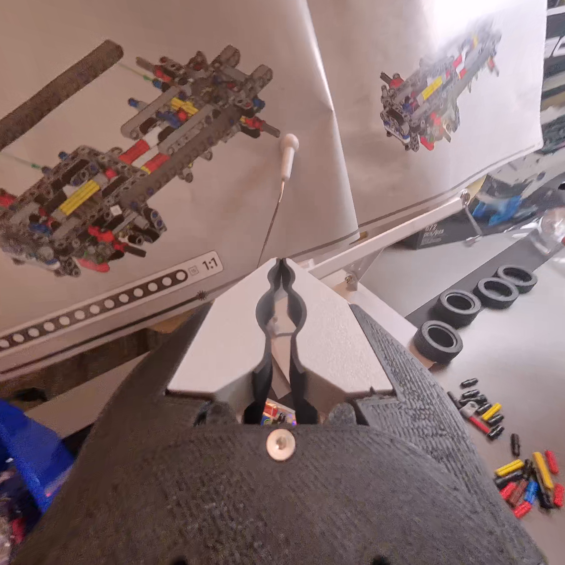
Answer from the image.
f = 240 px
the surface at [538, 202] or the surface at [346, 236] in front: the surface at [346, 236]
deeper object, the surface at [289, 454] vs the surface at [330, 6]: the surface at [330, 6]
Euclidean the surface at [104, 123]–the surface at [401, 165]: 18 cm
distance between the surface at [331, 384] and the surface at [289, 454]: 2 cm
